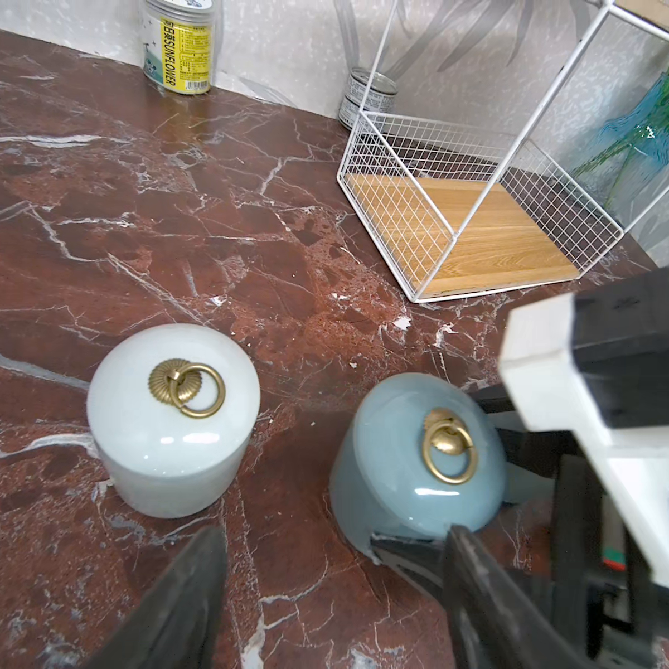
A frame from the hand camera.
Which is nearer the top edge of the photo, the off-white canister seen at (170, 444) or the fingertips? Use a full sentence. The off-white canister seen at (170, 444) is nearer the top of the photo than the fingertips.
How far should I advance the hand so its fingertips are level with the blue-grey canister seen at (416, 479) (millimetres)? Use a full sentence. The gripper's remaining advance to be level with the blue-grey canister seen at (416, 479) is 54 millimetres.
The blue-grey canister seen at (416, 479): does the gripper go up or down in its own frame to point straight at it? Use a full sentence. In the end effector's frame, the vertical direction toward the blue-grey canister seen at (416, 479) is down.
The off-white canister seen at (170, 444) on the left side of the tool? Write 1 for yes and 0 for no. 1
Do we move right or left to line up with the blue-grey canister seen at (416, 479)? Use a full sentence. With respect to the fingers, the blue-grey canister seen at (416, 479) is located on the right.
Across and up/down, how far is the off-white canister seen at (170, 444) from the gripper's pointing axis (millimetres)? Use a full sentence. The alignment correction needed for the off-white canister seen at (170, 444) in the end effector's frame is 68 millimetres left and 21 millimetres down.
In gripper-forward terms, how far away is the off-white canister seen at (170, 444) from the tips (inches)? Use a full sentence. Only counting the approach direction, the off-white canister seen at (170, 444) is forward of the fingertip plane by 2.3 inches.
